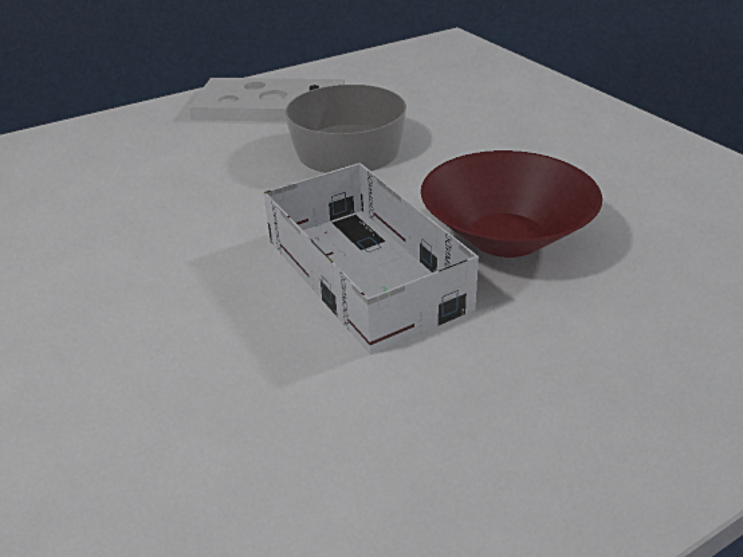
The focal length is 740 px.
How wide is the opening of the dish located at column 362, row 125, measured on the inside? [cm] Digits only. 12.0
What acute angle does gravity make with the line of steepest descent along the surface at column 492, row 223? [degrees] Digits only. 90
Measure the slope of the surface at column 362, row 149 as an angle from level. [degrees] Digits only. 82
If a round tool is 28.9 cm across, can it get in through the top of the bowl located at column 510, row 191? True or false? false
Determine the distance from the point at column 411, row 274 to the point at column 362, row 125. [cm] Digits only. 28.1
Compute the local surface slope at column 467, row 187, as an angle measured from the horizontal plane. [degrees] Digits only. 46
